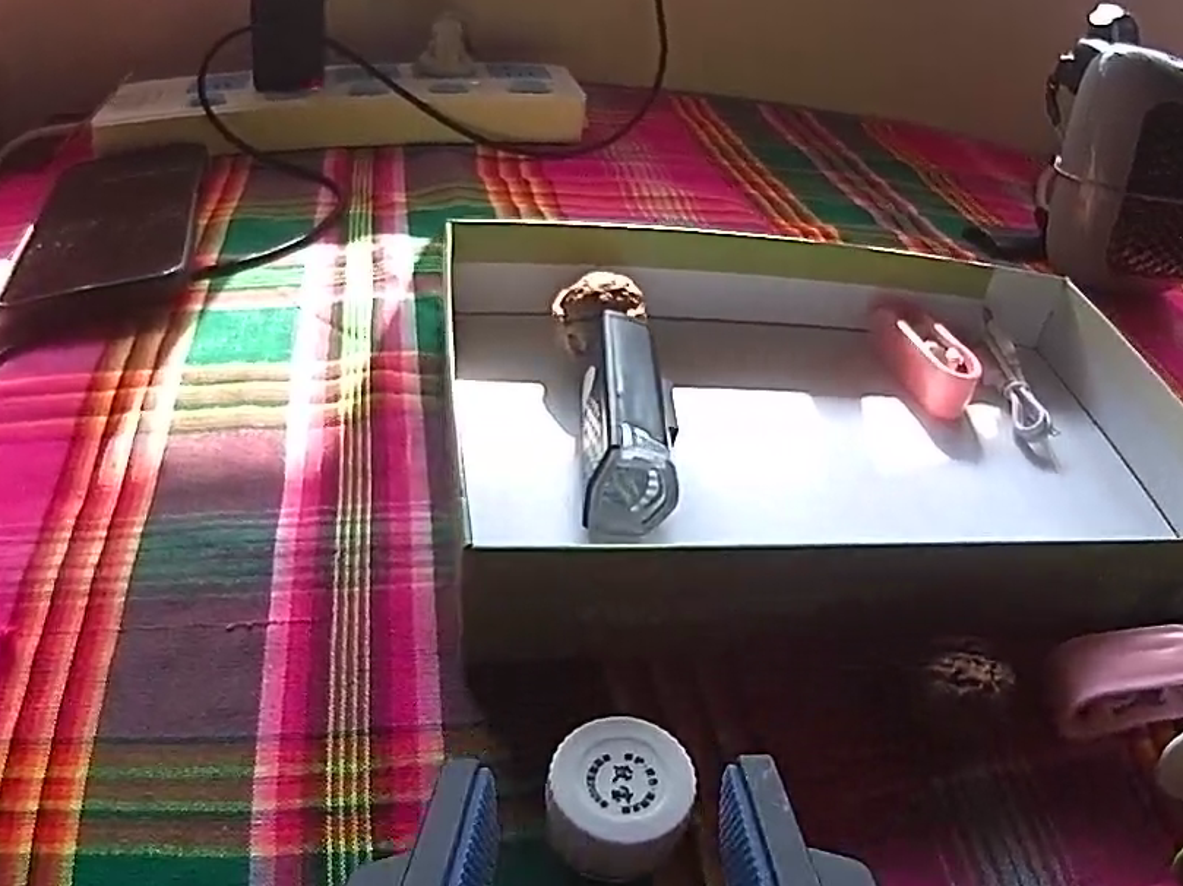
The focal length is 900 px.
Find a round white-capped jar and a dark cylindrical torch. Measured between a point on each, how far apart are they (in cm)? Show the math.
Round white-capped jar: pixel (619, 794), depth ≈ 15.7 cm
Dark cylindrical torch: pixel (630, 426), depth ≈ 21.6 cm
Offset in the image plane ≈ 7.4 cm
Depth offset = 21.6 − 15.7 = 5.9 cm
Straight-line distance = √(offset in the image plane² + depth offset²) = √(7.4² + 5.9²) = 9.5 cm
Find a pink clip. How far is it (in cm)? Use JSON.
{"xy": [924, 358], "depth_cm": 28.6}
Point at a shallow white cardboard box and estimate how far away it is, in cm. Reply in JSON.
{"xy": [837, 569], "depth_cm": 18.9}
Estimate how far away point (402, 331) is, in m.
0.28
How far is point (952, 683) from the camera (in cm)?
18.0
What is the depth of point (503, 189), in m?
0.38
